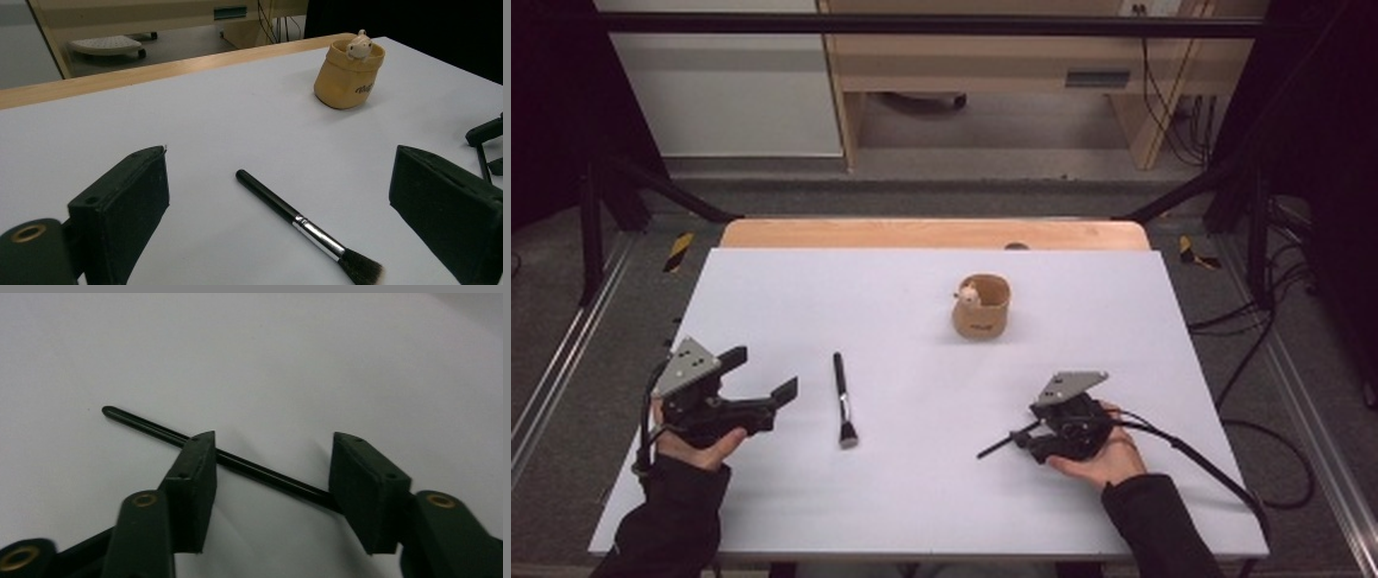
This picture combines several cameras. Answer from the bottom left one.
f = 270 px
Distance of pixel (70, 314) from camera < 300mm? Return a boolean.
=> true
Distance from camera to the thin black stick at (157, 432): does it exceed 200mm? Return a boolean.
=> false
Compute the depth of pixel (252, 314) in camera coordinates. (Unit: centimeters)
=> 14.5cm
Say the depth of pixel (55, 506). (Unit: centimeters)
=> 10.2cm
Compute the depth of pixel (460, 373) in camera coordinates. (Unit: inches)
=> 5.1in
